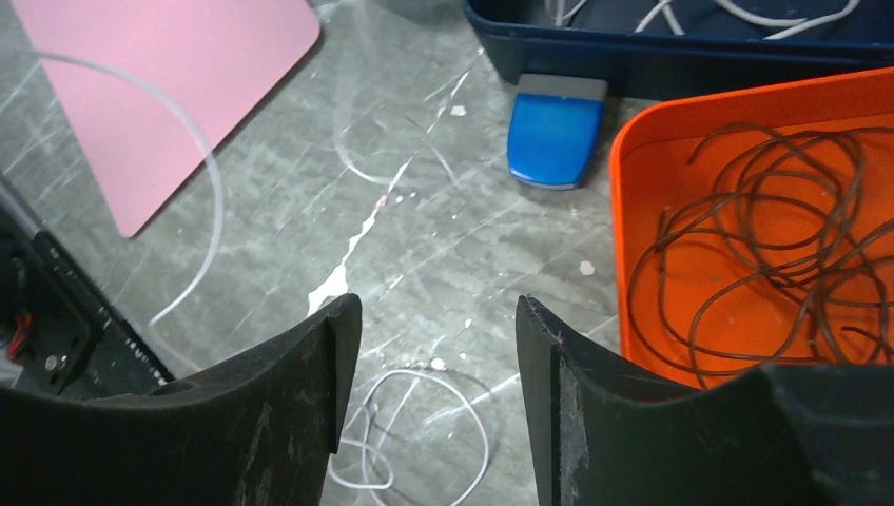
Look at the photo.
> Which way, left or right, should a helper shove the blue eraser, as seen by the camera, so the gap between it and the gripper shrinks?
Left
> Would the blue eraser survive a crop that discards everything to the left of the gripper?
Yes
